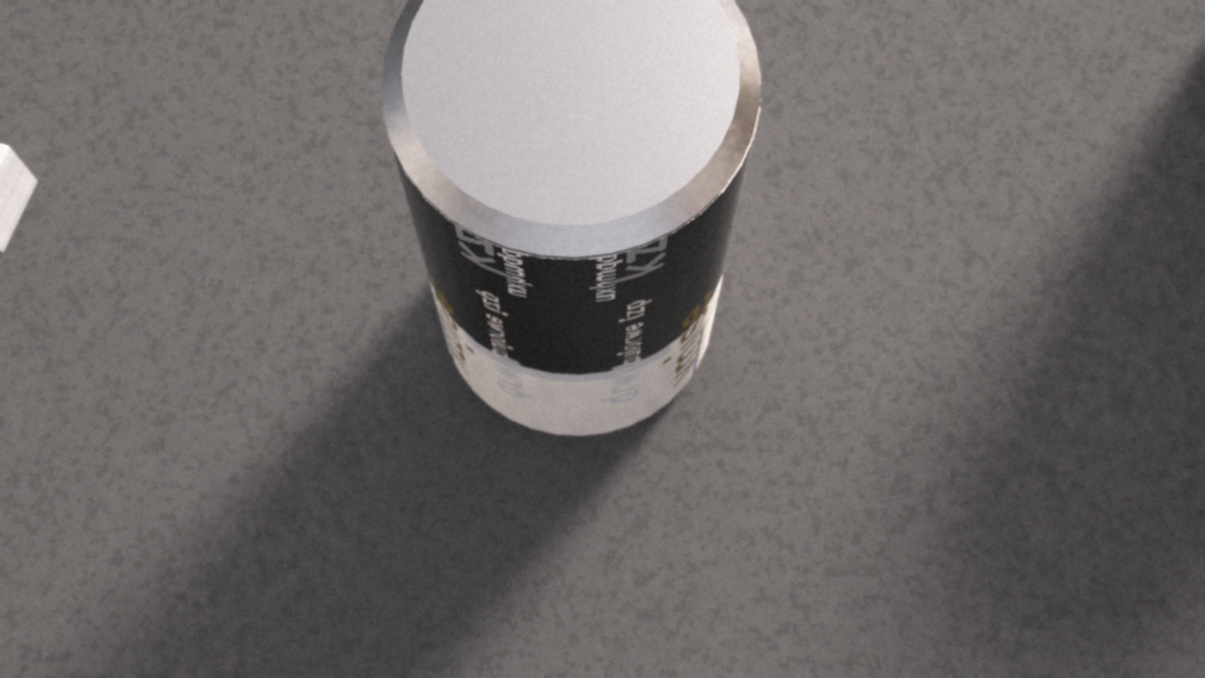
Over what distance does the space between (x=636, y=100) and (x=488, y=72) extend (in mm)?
26

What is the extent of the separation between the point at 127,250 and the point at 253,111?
0.048m

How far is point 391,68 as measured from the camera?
0.863 feet

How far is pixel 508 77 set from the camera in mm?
260

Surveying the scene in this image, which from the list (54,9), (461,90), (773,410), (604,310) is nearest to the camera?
(461,90)

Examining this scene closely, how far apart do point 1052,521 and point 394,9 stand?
8.36 inches

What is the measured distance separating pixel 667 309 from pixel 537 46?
2.35 inches

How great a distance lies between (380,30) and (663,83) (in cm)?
16.2

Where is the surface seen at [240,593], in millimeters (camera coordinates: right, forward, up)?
(-84, 353, -59)

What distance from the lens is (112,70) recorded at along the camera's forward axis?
15.63 inches

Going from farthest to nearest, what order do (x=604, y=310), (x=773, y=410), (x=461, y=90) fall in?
(x=773, y=410) → (x=604, y=310) → (x=461, y=90)

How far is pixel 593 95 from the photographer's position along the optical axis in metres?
0.259

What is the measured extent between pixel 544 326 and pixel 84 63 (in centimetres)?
18.0

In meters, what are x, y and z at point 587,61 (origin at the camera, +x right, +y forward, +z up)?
(-0.003, 0.261, 0.048)

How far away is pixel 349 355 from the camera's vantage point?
37.2cm

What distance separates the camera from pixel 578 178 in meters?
0.254

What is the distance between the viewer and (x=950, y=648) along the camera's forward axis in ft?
1.149

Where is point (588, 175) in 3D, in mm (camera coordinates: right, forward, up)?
(-2, 254, 27)

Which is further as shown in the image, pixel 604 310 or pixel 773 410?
pixel 773 410

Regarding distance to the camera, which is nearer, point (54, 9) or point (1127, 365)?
point (1127, 365)

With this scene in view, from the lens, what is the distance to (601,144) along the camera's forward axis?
25.6cm

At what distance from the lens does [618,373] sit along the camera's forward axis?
0.319 m
